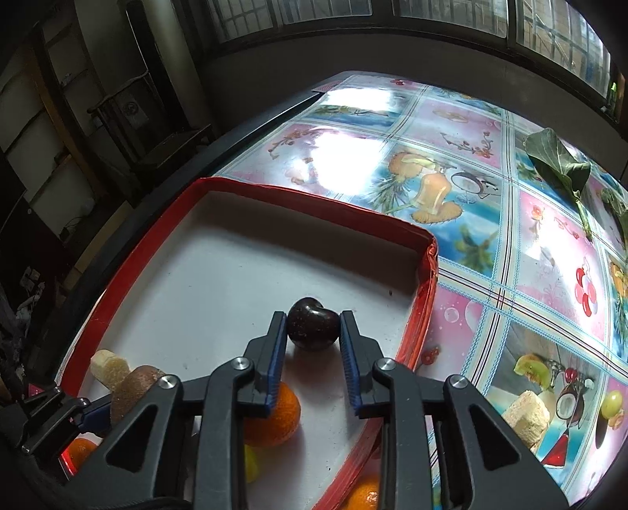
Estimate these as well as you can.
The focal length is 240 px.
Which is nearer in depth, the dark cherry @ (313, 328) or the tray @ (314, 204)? dark cherry
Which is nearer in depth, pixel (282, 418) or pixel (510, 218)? pixel (282, 418)
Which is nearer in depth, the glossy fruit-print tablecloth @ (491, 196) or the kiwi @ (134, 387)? kiwi
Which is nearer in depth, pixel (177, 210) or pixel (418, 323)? pixel (418, 323)
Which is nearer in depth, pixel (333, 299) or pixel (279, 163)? pixel (333, 299)
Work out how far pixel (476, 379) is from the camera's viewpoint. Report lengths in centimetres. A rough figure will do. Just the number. 10
